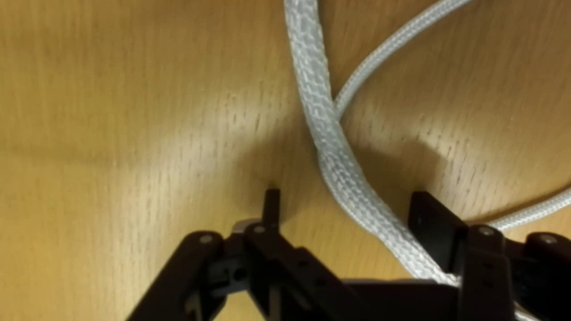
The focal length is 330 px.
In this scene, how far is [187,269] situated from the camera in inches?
3.86

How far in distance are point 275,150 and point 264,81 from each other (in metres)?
0.032

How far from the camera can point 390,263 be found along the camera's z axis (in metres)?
0.173

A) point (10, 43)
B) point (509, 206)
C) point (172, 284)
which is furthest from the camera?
point (509, 206)

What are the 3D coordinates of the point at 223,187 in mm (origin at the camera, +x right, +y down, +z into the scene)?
(-31, 13, 163)

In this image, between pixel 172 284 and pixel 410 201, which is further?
pixel 410 201

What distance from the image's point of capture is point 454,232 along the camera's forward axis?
0.126m

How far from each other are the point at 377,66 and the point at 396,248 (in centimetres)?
8.4

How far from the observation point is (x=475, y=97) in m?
0.148

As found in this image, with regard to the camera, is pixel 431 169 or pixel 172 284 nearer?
pixel 172 284

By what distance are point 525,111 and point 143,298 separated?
17.1 cm

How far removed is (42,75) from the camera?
146 mm

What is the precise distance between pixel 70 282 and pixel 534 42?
0.256m

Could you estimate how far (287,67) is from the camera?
14.5 centimetres

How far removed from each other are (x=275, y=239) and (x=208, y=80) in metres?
0.078

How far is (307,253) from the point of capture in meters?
0.099

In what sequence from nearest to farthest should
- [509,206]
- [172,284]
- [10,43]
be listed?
[172,284]
[10,43]
[509,206]

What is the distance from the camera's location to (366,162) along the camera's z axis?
158 millimetres

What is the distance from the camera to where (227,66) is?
14.5 cm

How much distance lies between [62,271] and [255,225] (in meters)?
0.126

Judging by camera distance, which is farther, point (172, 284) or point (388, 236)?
point (388, 236)

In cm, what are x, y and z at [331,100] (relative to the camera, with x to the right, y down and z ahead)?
(1.9, -2.6, 13.9)

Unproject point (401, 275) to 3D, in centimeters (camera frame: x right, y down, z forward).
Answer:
(6.1, 6.1, 17.5)
